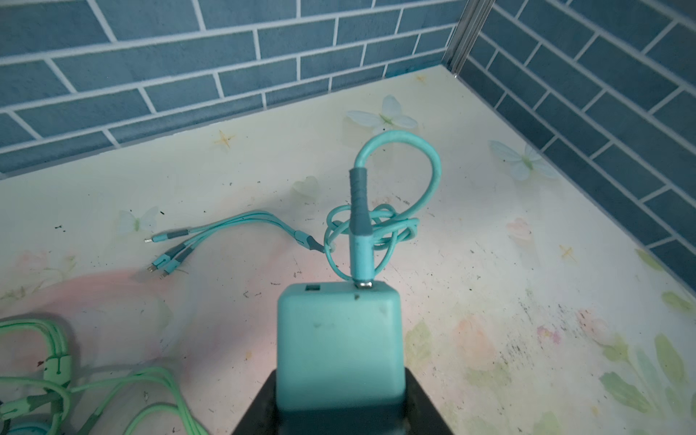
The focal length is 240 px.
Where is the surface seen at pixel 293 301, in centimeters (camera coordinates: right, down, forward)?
(-1.4, 1.8, 7.4)

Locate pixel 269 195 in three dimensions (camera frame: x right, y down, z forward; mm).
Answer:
(-89, -50, 310)

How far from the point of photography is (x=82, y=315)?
0.226 meters

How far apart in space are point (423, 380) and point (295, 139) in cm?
32.6

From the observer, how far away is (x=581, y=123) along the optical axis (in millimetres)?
403

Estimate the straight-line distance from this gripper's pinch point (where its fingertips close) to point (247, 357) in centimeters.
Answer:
16.7

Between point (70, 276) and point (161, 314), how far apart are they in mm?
100

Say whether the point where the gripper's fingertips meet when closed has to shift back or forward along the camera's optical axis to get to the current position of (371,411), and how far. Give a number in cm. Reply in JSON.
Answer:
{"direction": "back", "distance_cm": 2.1}

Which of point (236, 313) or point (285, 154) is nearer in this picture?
point (236, 313)

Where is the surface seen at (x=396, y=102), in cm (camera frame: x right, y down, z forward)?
(10.1, -22.2, 42.8)

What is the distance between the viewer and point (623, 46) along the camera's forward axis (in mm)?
342

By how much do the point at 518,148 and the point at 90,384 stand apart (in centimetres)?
60.6

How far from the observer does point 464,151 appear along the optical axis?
394 mm

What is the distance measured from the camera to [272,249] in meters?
0.278

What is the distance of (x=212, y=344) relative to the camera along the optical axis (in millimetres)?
229

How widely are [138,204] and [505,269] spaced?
449 mm

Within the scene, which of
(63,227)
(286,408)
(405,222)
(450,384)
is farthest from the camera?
(63,227)

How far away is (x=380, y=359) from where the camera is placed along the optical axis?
0.074 metres

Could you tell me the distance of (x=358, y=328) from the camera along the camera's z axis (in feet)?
0.246

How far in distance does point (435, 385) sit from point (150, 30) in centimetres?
46.1

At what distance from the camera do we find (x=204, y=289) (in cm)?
25.0

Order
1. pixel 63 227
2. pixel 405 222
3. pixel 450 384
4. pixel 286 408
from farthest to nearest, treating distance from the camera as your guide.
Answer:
pixel 63 227, pixel 450 384, pixel 405 222, pixel 286 408

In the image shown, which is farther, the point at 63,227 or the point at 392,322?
the point at 63,227

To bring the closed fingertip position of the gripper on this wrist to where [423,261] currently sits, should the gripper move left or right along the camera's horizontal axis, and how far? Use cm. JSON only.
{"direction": "right", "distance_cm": 10.4}

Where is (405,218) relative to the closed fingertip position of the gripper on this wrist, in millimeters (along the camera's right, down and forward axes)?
(32, -59, 21)

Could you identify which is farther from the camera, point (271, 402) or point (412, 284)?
point (412, 284)

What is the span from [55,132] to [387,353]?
443mm
